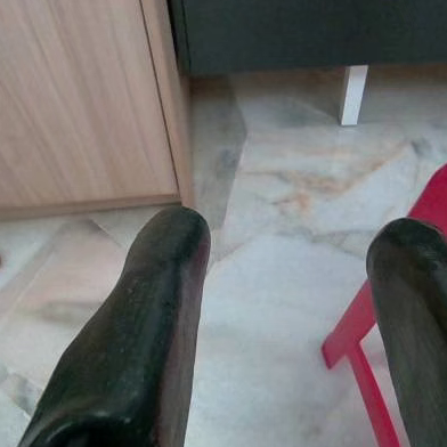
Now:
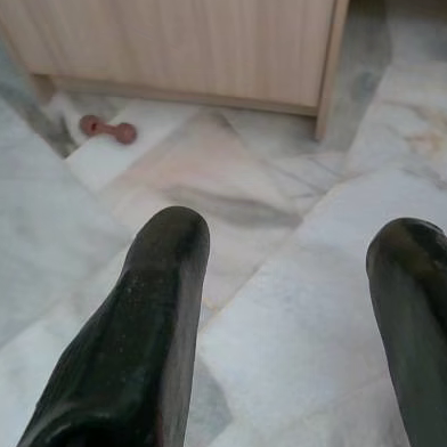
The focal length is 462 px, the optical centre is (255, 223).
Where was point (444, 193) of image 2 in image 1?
[319, 246]
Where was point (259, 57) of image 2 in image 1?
[106, 159]
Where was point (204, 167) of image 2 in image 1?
[78, 276]
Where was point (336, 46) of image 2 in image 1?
[176, 134]
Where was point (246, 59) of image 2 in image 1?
[94, 163]
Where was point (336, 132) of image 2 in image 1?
[207, 212]
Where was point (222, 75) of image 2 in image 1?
[76, 183]
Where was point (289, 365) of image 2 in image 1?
out of view
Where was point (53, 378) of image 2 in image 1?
on the gripper
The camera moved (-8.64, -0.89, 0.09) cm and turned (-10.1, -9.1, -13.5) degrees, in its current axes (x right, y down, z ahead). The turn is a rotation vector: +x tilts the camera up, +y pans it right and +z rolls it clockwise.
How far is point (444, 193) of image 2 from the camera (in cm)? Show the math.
Match in image 1: (319, 246)
Lens distortion: small
With the camera's turn undone = (319, 246) rotated by (10.1, 9.1, 13.5) degrees = (398, 188)
Parallax in x = 398 - 444 = -46 px
Pixels from centre = 398 - 255 = 143 px
Depth = (focal length · move right - pixels from centre · move ahead) / parallax = (462 · (-8.64) - 143 · 0.09) / (-46) = (-3991.68 - 12.87) / (-46) = -4004.55 / (-46) = 87.1 cm
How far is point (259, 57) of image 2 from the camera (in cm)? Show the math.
Match in image 1: (106, 159)
Lens distortion: small
With the camera's turn undone = (106, 159) rotated by (10.1, 9.1, 13.5) degrees = (207, 52)
Parallax in x = 207 - 259 = -52 px
Pixels from centre = 207 - 255 = -48 px
Depth = (focal length · move right - pixels from centre · move ahead) / parallax = (462 · (-8.64) - (-48) · 0.09) / (-52) = (-3991.68 - (-4.32)) / (-52) = -3987.36 / (-52) = 76.7 cm
